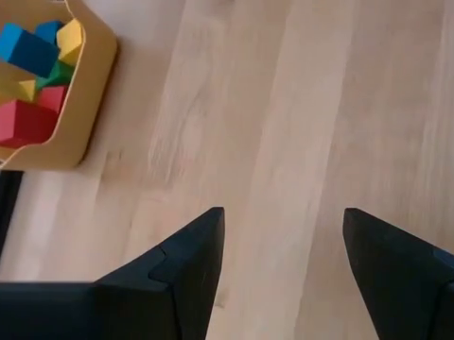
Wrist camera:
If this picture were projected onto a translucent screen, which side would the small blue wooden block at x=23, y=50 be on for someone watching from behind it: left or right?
right
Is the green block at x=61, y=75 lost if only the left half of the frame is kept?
no
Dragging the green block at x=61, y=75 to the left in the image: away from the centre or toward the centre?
away from the centre
